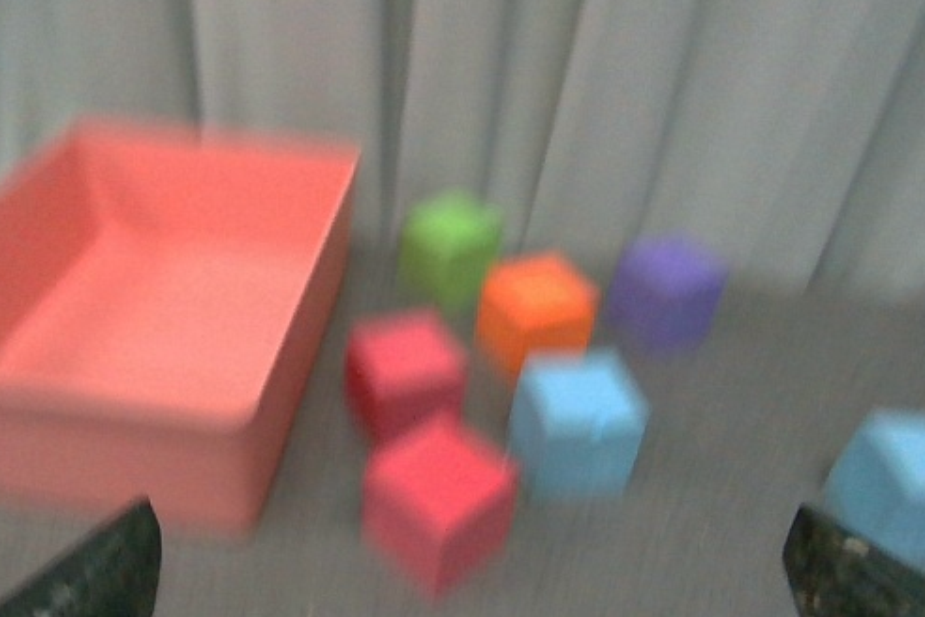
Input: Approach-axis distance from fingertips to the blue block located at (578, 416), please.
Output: 28.4cm
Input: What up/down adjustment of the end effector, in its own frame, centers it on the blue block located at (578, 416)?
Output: 15.8cm down
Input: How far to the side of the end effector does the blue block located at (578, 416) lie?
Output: 9.5cm to the right
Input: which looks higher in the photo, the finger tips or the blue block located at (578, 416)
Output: the blue block located at (578, 416)
